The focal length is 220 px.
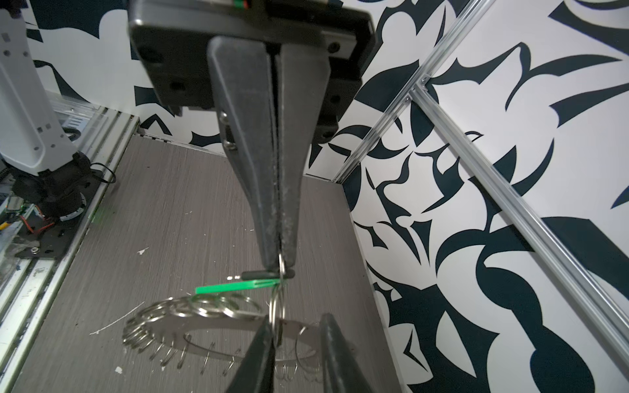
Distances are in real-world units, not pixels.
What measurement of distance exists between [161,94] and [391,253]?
0.697 m

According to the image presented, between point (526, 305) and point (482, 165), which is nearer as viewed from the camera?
point (526, 305)

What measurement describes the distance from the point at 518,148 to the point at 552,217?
5.35 inches

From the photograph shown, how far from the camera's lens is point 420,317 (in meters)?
0.564

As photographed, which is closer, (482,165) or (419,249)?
(482,165)

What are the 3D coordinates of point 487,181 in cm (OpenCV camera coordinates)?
(38.7, -3.3, 45.4)

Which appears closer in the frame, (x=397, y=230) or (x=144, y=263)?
(x=144, y=263)

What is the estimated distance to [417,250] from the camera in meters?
0.603

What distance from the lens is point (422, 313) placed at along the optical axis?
0.562 metres

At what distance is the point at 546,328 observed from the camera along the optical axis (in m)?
0.373

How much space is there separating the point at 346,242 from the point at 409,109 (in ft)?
1.458

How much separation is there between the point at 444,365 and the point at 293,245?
2.051 feet

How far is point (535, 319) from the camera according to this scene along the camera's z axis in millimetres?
387

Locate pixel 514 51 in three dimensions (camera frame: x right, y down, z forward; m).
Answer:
(0.455, -0.292, 0.468)

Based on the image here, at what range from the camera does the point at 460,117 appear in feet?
1.809

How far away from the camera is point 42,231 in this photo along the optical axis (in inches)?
15.63

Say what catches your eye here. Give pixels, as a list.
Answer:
- green-tagged key (238,285)

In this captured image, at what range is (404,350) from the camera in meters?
0.585
